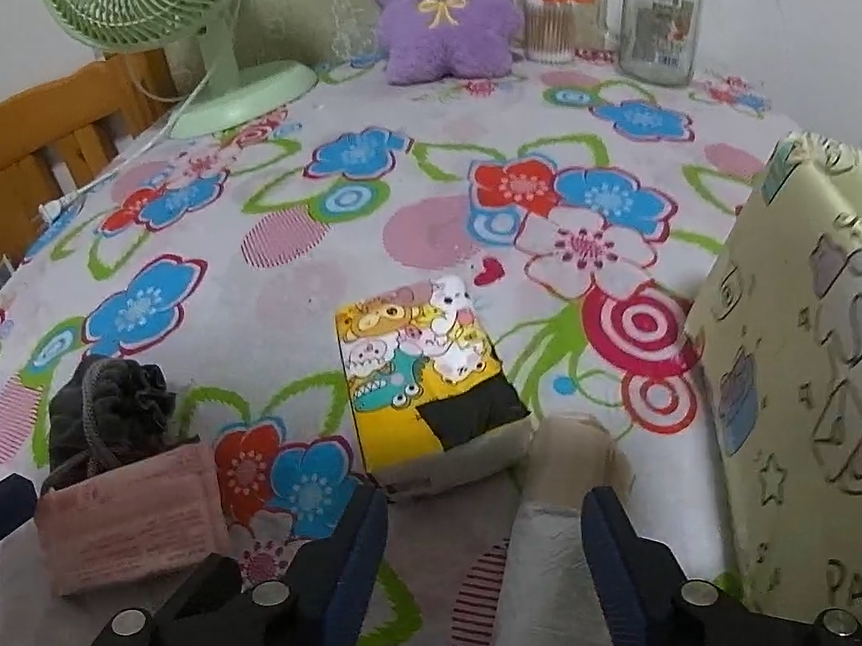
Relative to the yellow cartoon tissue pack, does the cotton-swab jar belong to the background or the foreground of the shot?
the background

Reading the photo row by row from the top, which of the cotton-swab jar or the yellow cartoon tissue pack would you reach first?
the cotton-swab jar

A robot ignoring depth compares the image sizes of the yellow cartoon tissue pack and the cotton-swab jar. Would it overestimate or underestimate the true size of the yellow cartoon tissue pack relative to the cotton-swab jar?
overestimate

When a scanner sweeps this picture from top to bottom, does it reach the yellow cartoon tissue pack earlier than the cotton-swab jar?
no

